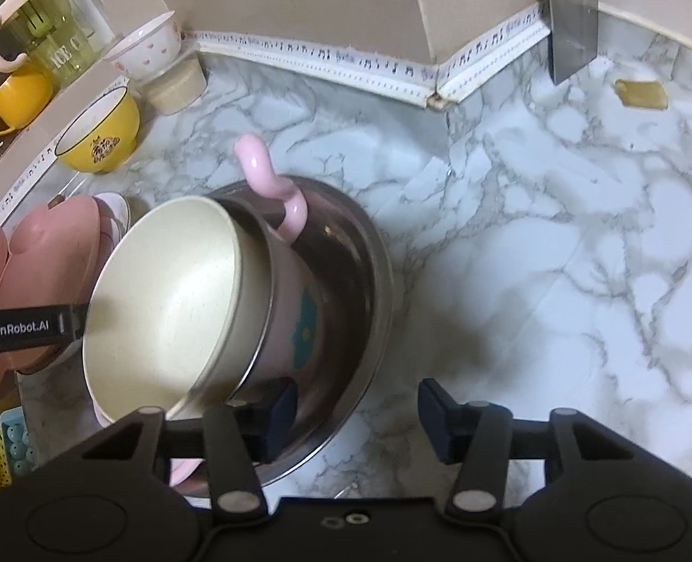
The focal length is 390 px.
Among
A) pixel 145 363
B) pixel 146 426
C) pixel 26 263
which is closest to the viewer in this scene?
pixel 146 426

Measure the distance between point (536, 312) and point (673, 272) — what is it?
3.99 inches

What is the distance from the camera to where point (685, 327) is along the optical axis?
0.17 meters

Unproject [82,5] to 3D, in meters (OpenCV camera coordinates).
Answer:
(-0.433, -0.451, 0.425)

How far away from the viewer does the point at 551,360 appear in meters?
0.19

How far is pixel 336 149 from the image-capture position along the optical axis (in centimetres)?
32.9

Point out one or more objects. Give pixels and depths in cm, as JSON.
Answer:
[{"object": "cream bowl", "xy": [169, 304], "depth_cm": 19.3}]

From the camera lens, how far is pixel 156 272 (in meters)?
0.19

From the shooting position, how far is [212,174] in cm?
36.8

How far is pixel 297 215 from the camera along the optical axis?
21.0cm

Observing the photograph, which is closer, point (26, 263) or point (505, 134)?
point (505, 134)

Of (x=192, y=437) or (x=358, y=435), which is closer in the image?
(x=192, y=437)

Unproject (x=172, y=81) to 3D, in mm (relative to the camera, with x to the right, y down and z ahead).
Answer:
(-233, -267, 449)

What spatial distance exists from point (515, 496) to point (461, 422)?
106 millimetres

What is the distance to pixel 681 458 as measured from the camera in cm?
13.7

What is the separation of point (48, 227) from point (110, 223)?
11.1 cm

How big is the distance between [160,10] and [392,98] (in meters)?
0.47

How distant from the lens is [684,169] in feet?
0.71
